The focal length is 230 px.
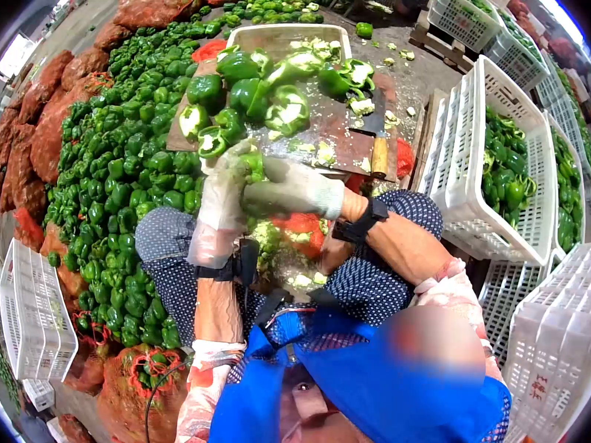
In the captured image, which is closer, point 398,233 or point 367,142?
point 398,233

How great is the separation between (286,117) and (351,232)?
273 millimetres

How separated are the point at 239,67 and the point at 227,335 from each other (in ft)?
1.633

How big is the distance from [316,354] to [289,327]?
0.126m

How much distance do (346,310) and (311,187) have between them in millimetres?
222

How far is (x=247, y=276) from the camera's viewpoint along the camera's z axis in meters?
0.333

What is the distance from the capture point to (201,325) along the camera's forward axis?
278mm

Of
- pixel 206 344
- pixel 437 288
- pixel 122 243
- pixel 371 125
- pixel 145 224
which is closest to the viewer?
pixel 437 288

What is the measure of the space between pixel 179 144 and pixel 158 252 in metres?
0.277

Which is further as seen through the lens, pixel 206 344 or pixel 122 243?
pixel 122 243

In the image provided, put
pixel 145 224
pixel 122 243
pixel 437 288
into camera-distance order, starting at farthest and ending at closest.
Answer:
pixel 122 243, pixel 145 224, pixel 437 288

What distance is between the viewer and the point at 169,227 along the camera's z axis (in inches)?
12.95

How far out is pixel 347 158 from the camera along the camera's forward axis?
443 millimetres

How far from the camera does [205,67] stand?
47.9 cm

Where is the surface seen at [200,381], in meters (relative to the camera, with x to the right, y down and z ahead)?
(-0.132, 0.221, 0.236)

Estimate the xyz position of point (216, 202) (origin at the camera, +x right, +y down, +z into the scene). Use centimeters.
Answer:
(-9.9, -2.4, 27.1)

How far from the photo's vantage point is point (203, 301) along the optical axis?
286 millimetres

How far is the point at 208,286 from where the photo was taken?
28.6 centimetres

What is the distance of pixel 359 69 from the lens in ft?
1.383

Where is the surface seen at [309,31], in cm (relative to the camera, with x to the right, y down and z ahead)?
(4.7, -60.6, 53.2)

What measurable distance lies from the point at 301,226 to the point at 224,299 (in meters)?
0.420

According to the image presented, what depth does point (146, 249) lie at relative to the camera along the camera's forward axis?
0.315 metres
